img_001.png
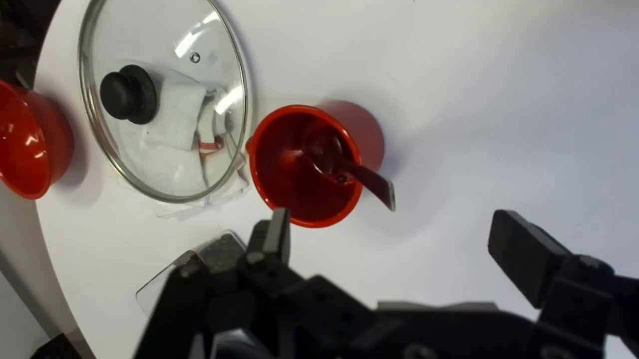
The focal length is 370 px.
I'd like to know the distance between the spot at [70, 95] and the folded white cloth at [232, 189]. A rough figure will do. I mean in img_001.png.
Just about 28 centimeters.

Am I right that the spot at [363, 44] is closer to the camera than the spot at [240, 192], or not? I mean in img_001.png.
yes

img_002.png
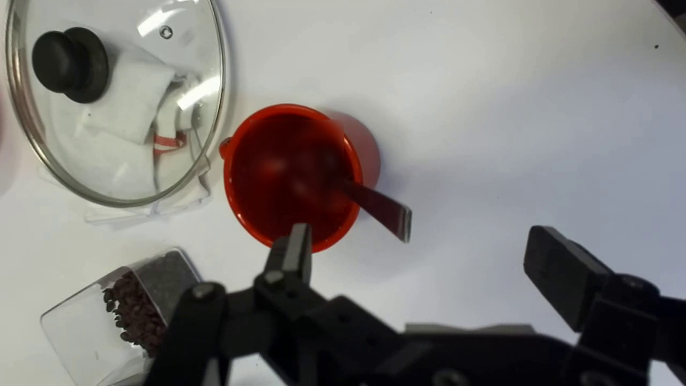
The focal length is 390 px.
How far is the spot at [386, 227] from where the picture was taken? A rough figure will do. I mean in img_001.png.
Its depth is about 34 centimeters.

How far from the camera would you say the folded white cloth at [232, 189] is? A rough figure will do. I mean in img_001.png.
Looks like 40 centimeters.

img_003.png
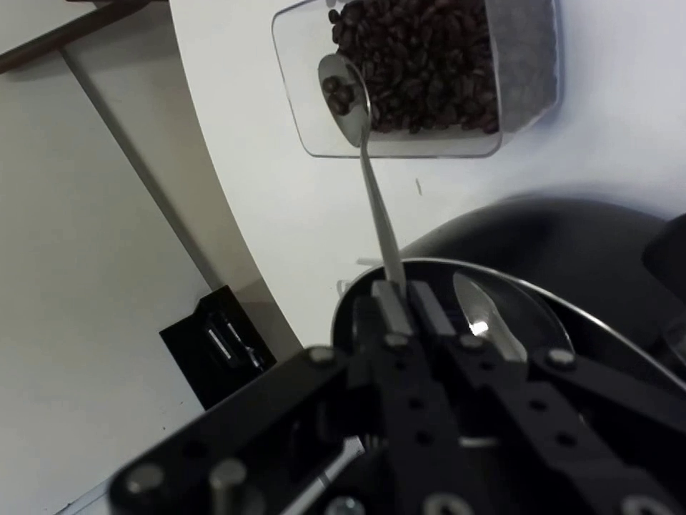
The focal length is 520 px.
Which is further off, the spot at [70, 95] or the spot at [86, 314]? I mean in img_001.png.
It's the spot at [86, 314].

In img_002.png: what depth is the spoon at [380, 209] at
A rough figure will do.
18 centimeters from the camera.

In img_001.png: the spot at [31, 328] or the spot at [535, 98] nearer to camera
Pretty sure it's the spot at [535, 98].

